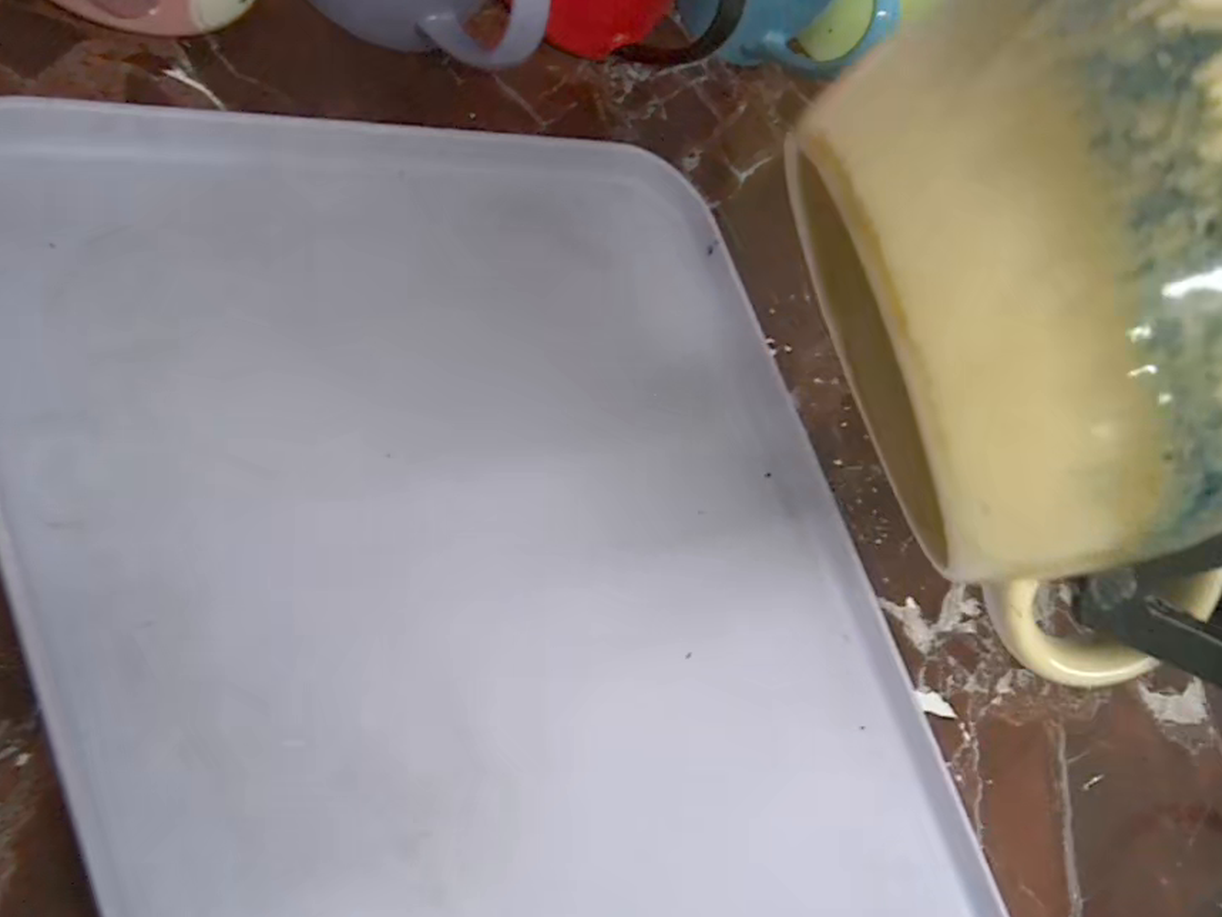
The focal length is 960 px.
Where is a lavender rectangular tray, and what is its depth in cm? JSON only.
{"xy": [395, 610], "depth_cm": 28.2}
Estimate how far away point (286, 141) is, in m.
0.31
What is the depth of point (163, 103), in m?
0.30
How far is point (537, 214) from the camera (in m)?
0.37
